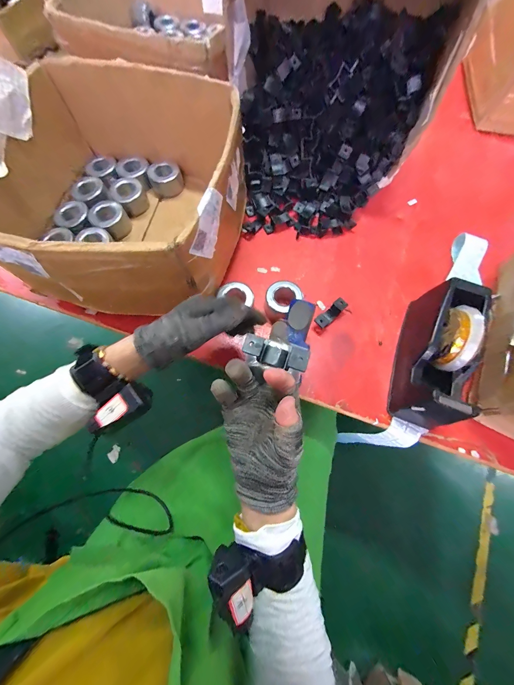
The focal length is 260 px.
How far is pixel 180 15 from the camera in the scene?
60.7 cm

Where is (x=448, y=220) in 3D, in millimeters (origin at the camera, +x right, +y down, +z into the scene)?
(374, -238, 499)

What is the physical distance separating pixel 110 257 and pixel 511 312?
54.7cm

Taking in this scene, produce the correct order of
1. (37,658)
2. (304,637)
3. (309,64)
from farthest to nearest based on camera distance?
(309,64) > (304,637) > (37,658)

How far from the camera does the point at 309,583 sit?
256mm

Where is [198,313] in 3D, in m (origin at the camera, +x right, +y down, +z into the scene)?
(-0.064, -0.031, 0.279)

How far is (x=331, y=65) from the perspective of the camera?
0.434 meters

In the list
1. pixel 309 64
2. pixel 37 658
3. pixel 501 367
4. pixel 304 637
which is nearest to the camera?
pixel 37 658

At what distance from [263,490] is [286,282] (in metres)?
0.302

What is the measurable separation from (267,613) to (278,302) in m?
0.368

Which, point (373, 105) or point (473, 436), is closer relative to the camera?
point (473, 436)

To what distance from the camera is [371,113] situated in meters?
0.448

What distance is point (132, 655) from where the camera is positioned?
203 mm

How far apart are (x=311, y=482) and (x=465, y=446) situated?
276 millimetres

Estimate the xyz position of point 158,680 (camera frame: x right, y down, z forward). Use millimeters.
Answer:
(-76, 260, 197)

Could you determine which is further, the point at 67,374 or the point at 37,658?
the point at 67,374

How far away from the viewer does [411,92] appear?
1.407 ft

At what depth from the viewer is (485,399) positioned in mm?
344

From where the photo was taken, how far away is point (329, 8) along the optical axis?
0.435 metres

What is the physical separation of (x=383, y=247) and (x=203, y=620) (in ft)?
1.953

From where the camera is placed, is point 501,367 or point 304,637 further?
point 501,367

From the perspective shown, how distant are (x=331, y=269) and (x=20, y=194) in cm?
53.2

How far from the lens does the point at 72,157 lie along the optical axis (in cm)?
47.8
